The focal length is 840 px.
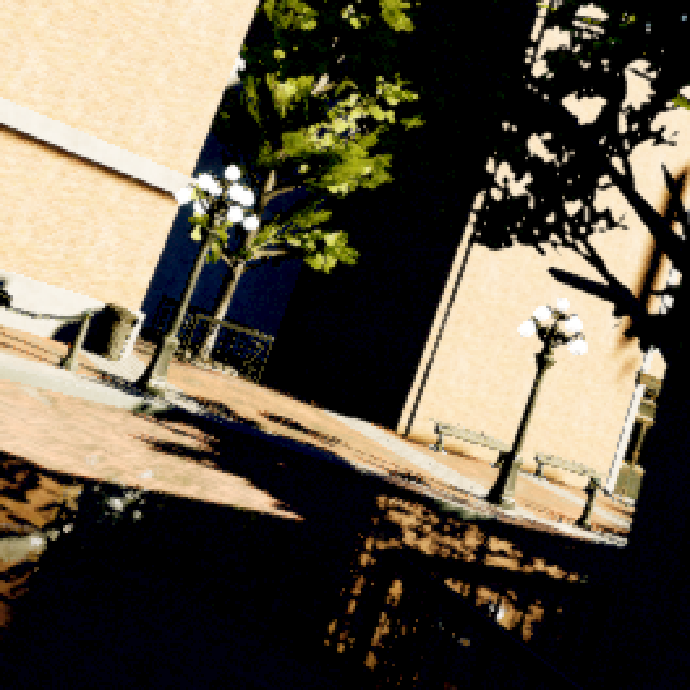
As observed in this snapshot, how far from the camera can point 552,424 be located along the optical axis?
2248cm

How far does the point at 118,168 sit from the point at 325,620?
31.8 feet

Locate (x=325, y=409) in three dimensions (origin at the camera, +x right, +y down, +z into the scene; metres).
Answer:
(-0.54, 1.30, 20.38)

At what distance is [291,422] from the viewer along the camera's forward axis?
1558 cm

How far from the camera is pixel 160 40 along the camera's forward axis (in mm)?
14207

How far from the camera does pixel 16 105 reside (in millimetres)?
13073

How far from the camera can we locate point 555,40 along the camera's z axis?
64.3ft

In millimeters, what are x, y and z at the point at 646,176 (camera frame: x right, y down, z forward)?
(8078, -4702, 22532)

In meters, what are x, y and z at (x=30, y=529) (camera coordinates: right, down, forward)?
(-2.37, 1.30, 6.52)

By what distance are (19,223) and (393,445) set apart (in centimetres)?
841

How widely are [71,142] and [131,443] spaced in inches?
244

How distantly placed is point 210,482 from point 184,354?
839cm

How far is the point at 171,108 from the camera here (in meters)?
14.7

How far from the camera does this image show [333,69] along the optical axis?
3.15 m

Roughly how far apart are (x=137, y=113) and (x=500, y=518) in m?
9.07

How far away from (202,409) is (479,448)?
9642mm

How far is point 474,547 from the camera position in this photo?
467 inches

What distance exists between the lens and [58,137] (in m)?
13.6
